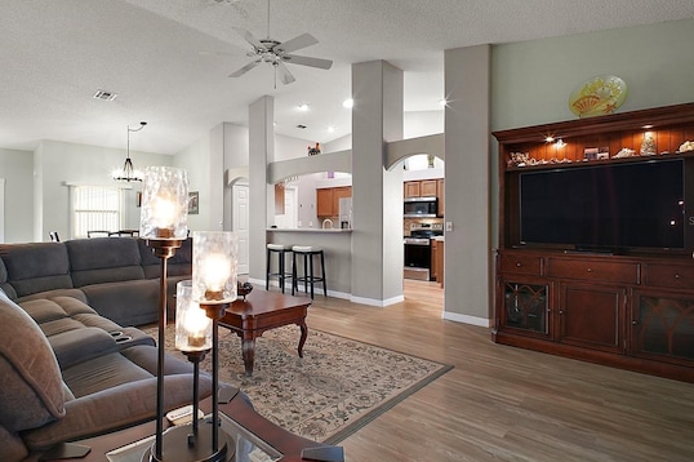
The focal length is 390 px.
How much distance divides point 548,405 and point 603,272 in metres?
1.38

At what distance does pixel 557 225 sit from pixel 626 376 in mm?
1382

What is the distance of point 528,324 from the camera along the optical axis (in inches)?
153

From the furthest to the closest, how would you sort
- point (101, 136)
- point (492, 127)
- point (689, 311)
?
1. point (101, 136)
2. point (492, 127)
3. point (689, 311)

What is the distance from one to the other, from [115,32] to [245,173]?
137 inches

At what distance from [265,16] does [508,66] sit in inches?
111

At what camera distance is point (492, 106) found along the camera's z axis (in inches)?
183

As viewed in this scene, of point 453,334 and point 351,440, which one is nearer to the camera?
point 351,440

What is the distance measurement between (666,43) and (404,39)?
8.18 ft

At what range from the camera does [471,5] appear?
3.77 m

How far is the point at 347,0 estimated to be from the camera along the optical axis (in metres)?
3.81

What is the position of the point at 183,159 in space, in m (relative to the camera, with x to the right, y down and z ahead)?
(-4.12, -1.81, 9.45)

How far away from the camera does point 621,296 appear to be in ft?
11.2

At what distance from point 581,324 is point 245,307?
297cm

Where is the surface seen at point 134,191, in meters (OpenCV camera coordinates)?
(-5.46, -1.01, 9.58)

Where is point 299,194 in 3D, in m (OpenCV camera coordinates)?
(-1.22, -0.94, 9.77)

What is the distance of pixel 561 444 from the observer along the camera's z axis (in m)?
2.30

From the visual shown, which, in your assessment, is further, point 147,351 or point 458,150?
point 458,150

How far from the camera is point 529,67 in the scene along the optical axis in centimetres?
440

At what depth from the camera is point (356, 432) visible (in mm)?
2359

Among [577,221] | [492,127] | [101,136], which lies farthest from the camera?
[101,136]

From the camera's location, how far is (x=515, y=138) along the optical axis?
4001 mm

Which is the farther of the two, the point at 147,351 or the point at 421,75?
the point at 421,75
